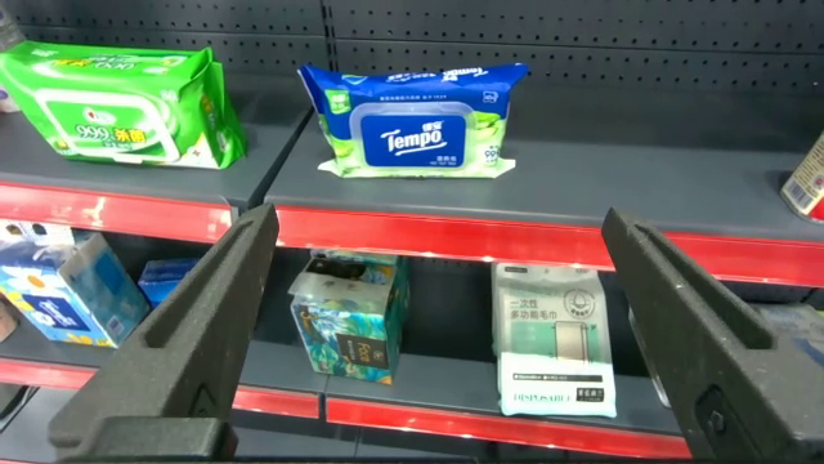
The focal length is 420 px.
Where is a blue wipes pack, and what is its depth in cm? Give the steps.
Position in the image: (413, 124)
Endpoints: (320, 122), (506, 121)
Span in the image = √((506 − 320)² + (122 − 121)²) = 186 px
Real span ≈ 17.7 cm
Depth = focal length × real span ÷ span in the image = 420 × 17.7 ÷ 186 = 40.0 cm
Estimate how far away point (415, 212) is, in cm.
40.2
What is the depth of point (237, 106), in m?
0.578
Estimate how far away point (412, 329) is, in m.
0.786
